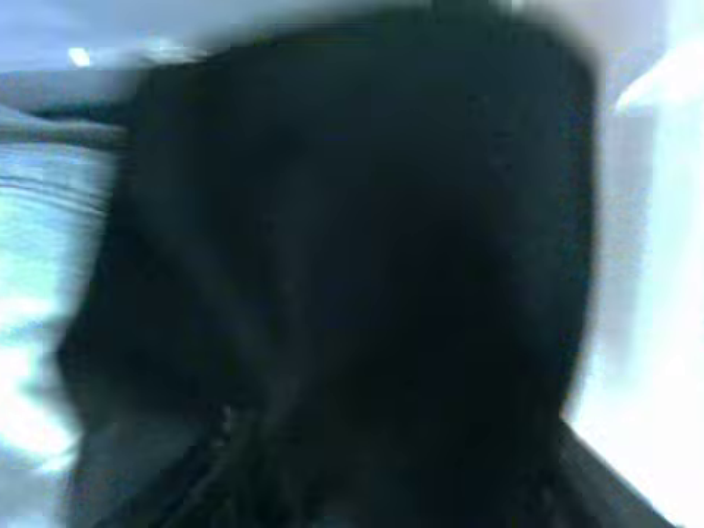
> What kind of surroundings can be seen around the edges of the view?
Bright, pale, blurry surroundings
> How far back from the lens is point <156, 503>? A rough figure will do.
Somewhere near 0.06 m.
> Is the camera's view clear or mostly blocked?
The view is mostly blocked by something dark and out of focus.
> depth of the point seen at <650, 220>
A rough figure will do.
Roughly 0.19 m.
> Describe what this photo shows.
A large, dark, blurry shape fills most of the view, with little detail visible on it. Around it are pale blue, lilac and white areas, some of them very bright. On the left there is a light bluish area with a few thin dark lines, but it is too blurry to say what it is.
